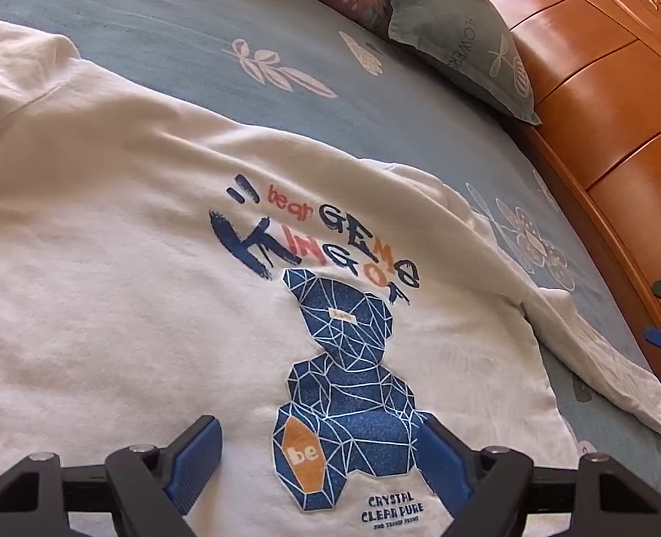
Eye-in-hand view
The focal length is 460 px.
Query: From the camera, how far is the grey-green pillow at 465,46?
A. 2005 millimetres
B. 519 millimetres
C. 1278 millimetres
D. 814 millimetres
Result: D.
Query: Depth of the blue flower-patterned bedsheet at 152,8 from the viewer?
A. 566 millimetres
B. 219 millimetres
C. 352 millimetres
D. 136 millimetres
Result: C.
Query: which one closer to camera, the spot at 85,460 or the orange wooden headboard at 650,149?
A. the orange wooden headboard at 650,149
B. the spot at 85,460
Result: B.
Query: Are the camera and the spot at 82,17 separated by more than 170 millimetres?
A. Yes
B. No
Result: A.
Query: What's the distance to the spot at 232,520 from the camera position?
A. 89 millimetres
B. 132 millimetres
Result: B.
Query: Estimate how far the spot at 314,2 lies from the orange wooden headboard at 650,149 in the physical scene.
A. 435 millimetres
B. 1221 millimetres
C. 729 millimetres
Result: C.
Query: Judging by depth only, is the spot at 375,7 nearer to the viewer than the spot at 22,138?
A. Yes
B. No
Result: B.
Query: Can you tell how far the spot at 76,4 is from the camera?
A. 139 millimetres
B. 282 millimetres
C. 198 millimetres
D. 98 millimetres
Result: B.
